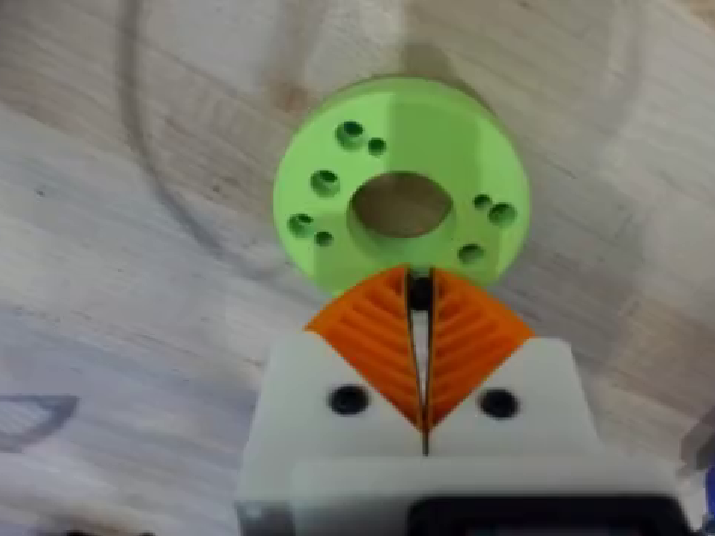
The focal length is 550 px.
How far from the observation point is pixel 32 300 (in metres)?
0.251

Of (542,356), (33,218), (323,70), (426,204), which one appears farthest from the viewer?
(33,218)

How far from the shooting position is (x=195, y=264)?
23.2cm

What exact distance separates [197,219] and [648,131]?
6.70 inches

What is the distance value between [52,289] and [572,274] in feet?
0.722

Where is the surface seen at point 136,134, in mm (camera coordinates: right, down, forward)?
(-78, -47, 201)

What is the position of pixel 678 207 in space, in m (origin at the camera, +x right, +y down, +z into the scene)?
(0.122, -0.023, 0.196)

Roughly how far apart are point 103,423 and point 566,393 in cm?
24.9

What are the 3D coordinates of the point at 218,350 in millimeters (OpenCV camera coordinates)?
(-64, 38, 260)

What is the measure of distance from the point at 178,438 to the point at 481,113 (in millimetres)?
234

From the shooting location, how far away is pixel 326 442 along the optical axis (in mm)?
129

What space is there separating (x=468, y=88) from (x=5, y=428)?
0.959 ft

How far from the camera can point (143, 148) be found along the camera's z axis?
0.667ft

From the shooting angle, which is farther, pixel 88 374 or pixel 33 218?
pixel 88 374

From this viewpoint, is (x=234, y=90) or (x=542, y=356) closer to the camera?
(x=542, y=356)

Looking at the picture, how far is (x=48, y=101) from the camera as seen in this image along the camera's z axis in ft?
0.645

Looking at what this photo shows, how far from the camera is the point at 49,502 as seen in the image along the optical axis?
34.6cm

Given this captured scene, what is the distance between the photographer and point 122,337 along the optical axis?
0.853 ft

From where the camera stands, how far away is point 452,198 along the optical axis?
0.654ft

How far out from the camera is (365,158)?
175mm

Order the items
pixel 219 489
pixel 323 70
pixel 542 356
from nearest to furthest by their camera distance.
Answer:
pixel 542 356 → pixel 323 70 → pixel 219 489

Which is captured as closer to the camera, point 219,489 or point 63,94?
point 63,94

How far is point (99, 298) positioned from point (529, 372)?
0.187 m
